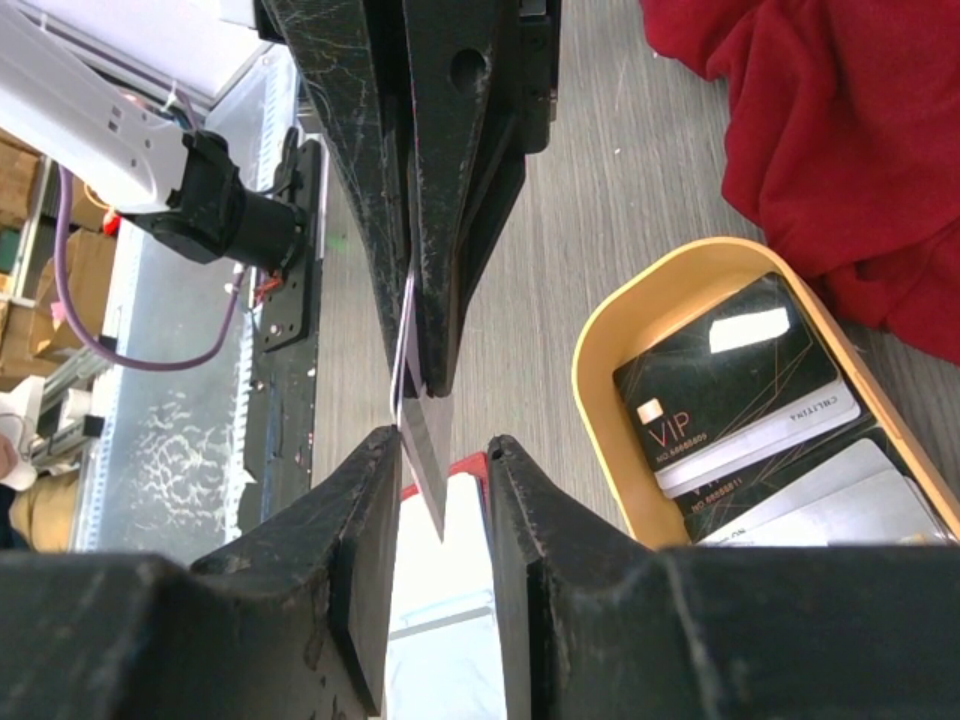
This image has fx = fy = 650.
- Cutting the print down the middle and keeping only the right piece, would you still have most of the red cloth at pixel <911, 176>?
- Yes.
- Does hugging the right side of the frame give less or more clearance from the tan tray at pixel <686, 284> than hugging the left side?
- Less.
- If someone wants to set a spoon beside the black VIP card at pixel <743, 360> on the same side as the gripper, which side, left or right, in the camera's view should they use?
- Left.
